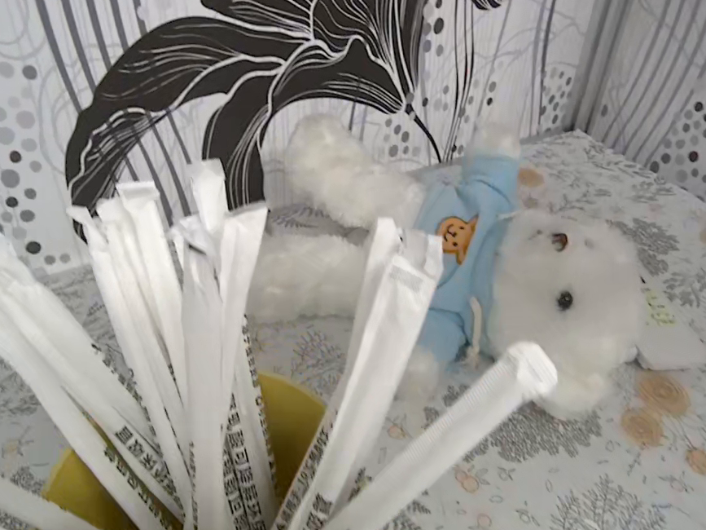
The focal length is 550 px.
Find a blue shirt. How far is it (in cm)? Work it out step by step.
Location: (467, 209)
Opposite edges: (434, 354), (479, 155)
Apparent span = √((479 − 434)² + (354 − 155)²) = 204 px
Physical span ≈ 15.7 cm
Depth = focal length × physical span ÷ apparent span = 550 × 15.7 ÷ 204 = 42.3 cm
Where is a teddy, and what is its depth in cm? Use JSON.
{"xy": [537, 280], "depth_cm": 37.7}
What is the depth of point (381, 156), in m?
0.671
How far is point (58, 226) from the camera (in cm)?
52.4
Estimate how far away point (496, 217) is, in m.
0.421
